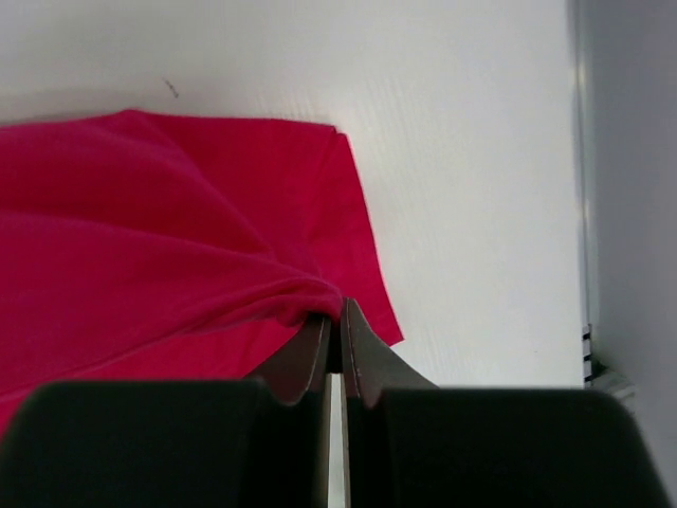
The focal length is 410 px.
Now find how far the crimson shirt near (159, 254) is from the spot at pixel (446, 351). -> 26.4 cm
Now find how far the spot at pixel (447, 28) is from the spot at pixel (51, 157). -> 26.9 cm
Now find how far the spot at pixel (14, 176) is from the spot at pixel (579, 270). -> 44.9 cm
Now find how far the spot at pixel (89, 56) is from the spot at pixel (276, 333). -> 21.3 cm
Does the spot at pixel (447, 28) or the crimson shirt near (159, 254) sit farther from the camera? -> the spot at pixel (447, 28)
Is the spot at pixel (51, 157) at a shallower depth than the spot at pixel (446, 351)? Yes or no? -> yes
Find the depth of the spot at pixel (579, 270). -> 39.9 cm
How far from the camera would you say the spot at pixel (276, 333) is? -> 30.8 cm
